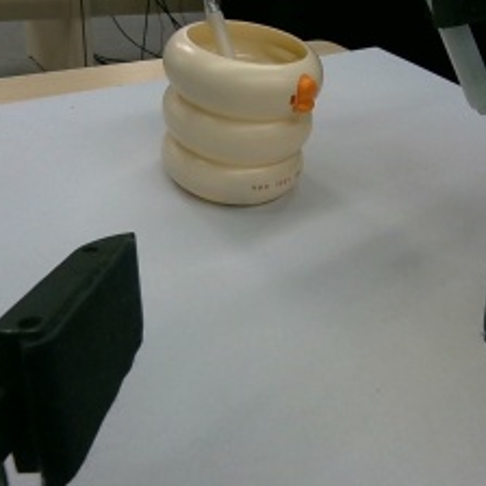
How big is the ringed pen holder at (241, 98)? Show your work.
Actual span ≈ 13.1 cm
Opposite edges: (240, 205), (243, 22)
Span in the image = √((243 - 240)² + (205 - 22)²) = 183 px
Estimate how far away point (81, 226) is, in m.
0.284
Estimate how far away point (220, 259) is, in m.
0.283
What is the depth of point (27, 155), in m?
0.333
